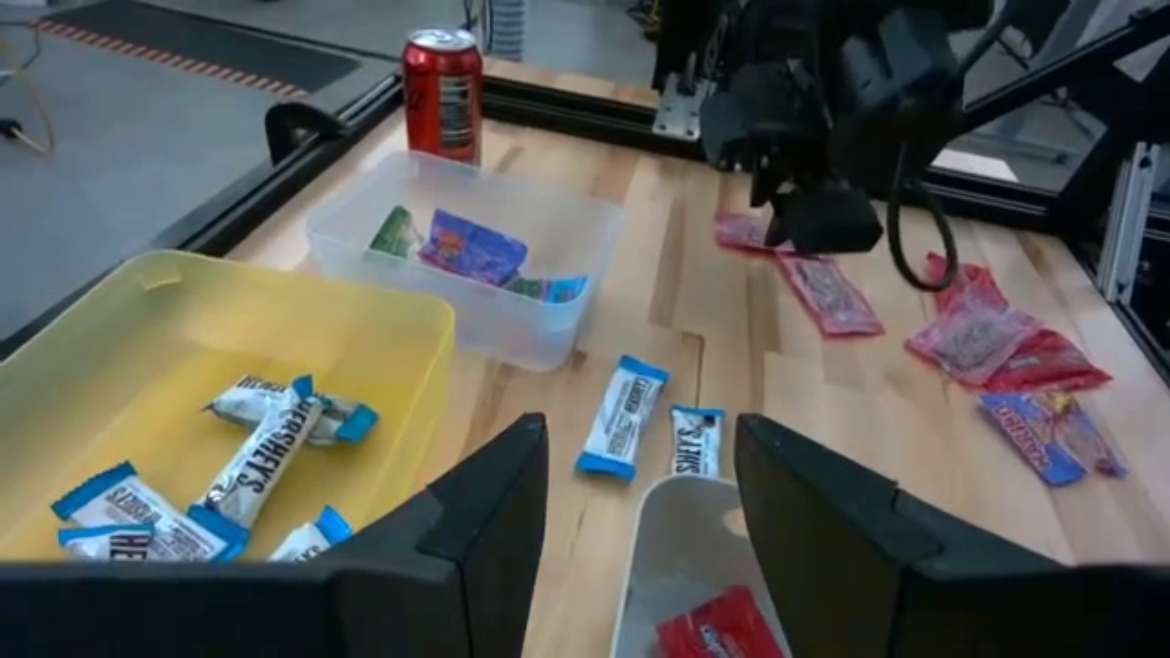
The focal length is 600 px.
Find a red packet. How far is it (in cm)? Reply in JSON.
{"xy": [721, 629], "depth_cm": 27.0}
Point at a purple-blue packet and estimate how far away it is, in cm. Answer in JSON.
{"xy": [468, 249], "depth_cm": 43.3}
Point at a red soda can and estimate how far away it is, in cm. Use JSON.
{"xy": [441, 53], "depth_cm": 46.8}
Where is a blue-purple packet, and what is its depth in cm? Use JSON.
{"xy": [1021, 417], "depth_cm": 39.4}
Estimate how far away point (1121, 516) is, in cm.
35.7
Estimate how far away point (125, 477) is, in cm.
28.9
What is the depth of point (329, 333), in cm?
35.5
